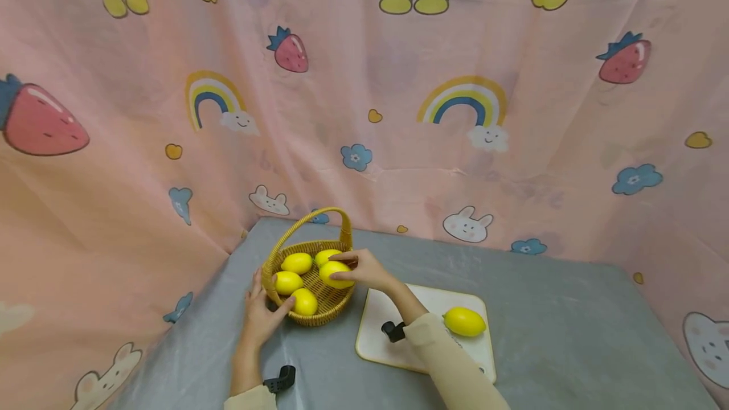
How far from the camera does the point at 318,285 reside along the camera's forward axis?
653 millimetres

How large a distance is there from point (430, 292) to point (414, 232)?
0.20 metres

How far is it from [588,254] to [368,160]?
61.1 cm

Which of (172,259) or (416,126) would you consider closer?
(172,259)

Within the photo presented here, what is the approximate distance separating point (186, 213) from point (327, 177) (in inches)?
13.14

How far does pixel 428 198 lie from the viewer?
72.9cm

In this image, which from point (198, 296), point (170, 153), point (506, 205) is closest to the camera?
point (170, 153)

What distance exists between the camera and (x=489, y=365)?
511 mm

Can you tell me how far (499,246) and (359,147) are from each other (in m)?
0.48

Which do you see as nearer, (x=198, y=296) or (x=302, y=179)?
(x=198, y=296)

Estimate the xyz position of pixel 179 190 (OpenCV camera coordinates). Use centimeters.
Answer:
(-32.9, -3.0, 51.8)

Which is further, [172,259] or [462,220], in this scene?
[462,220]

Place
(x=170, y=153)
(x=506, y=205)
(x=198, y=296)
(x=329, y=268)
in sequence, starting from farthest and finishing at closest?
(x=506, y=205)
(x=198, y=296)
(x=329, y=268)
(x=170, y=153)

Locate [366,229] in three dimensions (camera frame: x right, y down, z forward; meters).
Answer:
(0.035, 0.079, 0.814)

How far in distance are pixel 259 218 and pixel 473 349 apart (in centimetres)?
68.4

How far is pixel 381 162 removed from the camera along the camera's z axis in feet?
2.24

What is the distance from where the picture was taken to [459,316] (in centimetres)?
56.1

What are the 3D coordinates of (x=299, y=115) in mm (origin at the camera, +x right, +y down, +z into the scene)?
(-127, -229, 635)

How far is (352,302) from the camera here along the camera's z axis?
0.62 meters

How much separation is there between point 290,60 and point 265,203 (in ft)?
1.45

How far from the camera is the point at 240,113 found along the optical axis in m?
0.65

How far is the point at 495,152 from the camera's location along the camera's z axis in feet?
2.06

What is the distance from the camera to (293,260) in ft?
2.17
